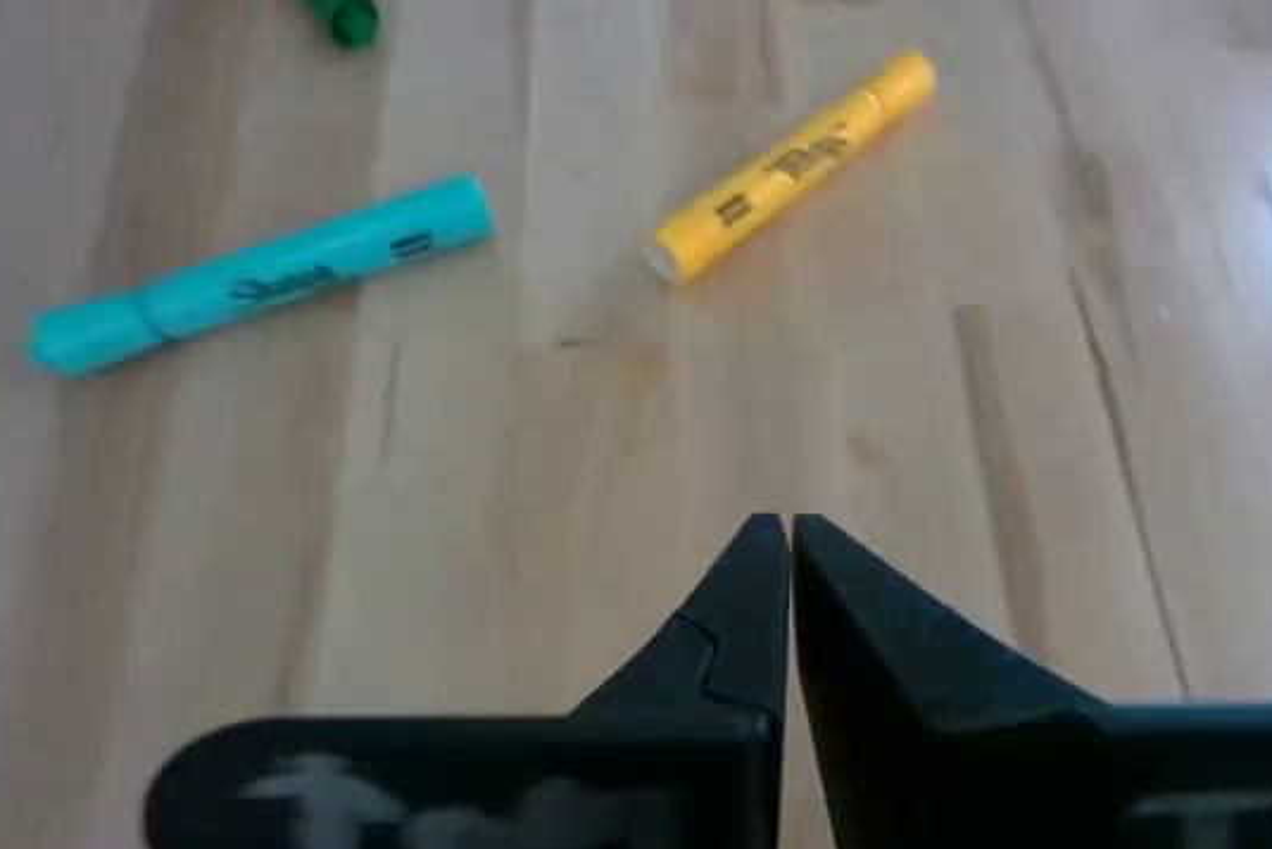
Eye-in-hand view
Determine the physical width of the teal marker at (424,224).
16 millimetres.
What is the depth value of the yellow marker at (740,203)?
233 millimetres.
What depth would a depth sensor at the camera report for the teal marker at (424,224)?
222 millimetres.
